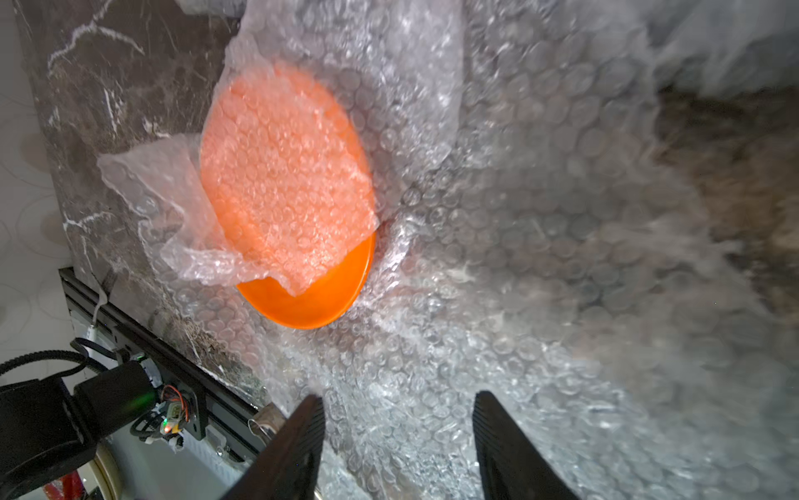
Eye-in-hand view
**Question:** Compute the distance along the gripper's forward axis from the finger tips to the orange plate at pixel x=306, y=311.
**Answer:** 8.6 centimeters.

**Question:** Compute the distance along the gripper's forward axis from the finger tips to the bubble wrap at pixel x=553, y=288.
**Answer:** 4.6 centimeters.

**Question:** quick check: the bubble wrap at pixel x=553, y=288 left or right of the tool tip
**Answer:** Right.

